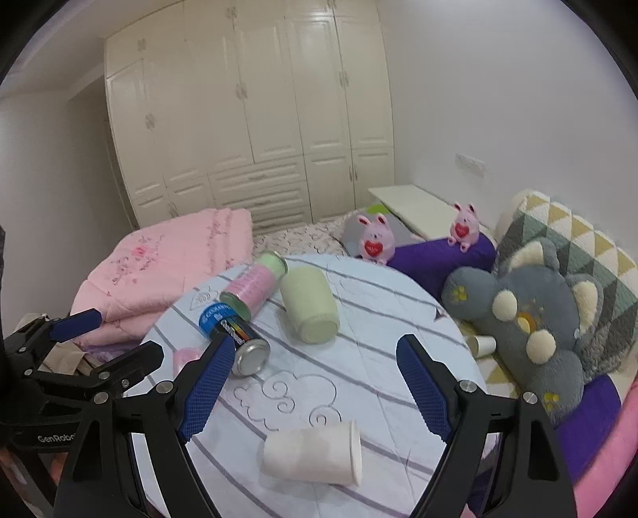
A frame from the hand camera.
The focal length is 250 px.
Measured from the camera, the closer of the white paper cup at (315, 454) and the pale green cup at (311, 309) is the white paper cup.
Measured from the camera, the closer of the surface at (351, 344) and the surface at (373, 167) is the surface at (351, 344).
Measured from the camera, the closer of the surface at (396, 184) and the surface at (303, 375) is the surface at (303, 375).
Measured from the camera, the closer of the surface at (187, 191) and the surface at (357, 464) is the surface at (357, 464).
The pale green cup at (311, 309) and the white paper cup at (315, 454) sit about 192 millimeters from each other.
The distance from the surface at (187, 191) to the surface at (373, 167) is 1581 millimeters.
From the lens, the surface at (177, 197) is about 1759 millimeters away.
